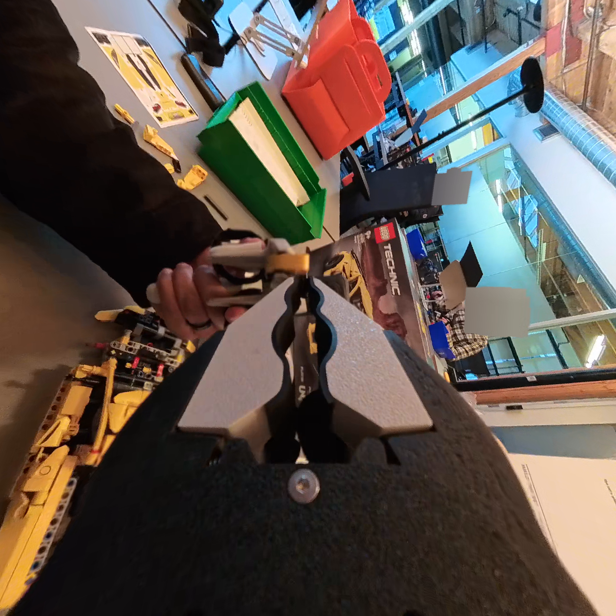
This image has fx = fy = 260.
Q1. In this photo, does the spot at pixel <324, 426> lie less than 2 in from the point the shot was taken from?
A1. No.

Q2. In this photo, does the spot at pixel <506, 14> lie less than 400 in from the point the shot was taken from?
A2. Yes.

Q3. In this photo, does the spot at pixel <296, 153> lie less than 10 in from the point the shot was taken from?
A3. No.

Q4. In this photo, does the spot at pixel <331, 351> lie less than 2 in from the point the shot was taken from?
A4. No.

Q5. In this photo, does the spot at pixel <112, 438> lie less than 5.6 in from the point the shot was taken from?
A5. No.

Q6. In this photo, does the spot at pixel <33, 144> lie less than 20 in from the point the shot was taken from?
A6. Yes.

